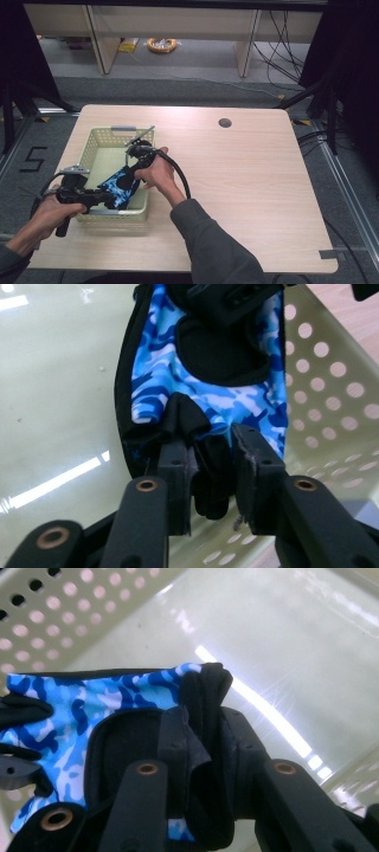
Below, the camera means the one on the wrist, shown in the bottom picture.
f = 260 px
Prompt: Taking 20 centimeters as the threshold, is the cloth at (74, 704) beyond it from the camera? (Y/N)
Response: N

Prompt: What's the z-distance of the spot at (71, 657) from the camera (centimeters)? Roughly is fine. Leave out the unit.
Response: 21

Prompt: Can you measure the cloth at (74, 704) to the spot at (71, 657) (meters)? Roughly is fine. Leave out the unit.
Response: 0.14

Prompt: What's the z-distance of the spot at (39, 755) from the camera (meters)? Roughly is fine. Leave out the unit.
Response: 0.09

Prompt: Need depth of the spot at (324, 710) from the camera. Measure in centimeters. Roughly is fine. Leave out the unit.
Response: 16

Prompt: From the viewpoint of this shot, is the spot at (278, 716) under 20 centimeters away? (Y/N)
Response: Y

